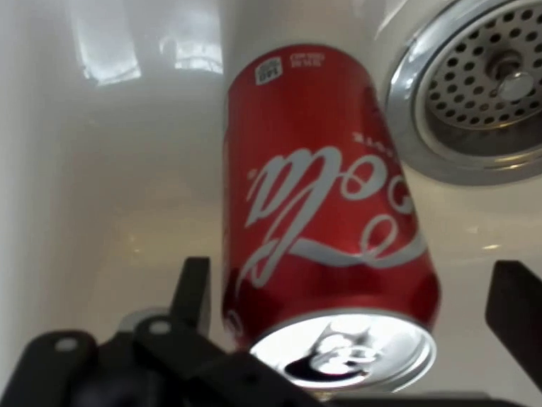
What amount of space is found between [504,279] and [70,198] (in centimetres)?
18.0

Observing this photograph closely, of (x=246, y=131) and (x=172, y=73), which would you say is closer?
(x=246, y=131)

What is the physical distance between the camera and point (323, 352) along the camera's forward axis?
0.138 meters

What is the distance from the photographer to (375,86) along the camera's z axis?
22.2cm

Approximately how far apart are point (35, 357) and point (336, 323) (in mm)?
70

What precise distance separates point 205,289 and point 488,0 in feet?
0.488

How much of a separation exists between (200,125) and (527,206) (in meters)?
0.175

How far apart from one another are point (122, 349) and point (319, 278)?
2.05 inches

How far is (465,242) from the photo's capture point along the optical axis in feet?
0.950

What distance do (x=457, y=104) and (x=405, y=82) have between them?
32 millimetres

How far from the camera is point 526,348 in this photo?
13.9 centimetres

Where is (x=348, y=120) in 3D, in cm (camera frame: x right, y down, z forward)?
(2.5, -2.7, 17.3)

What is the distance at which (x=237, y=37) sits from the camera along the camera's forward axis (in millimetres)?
203

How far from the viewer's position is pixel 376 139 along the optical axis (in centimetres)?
17.3

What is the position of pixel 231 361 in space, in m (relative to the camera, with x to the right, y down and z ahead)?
(-0.007, 0.029, 0.094)

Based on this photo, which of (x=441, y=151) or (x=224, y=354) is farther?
(x=441, y=151)

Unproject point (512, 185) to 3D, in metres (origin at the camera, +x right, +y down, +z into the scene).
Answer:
(0.122, -0.009, 0.269)

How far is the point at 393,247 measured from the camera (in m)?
0.144

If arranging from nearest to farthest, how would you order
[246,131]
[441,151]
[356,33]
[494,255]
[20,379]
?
1. [20,379]
2. [246,131]
3. [356,33]
4. [441,151]
5. [494,255]

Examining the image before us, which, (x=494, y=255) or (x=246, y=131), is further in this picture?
(x=494, y=255)

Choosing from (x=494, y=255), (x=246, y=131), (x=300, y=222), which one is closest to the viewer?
(x=300, y=222)

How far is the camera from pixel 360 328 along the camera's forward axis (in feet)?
0.434

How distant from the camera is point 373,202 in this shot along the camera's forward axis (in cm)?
15.1
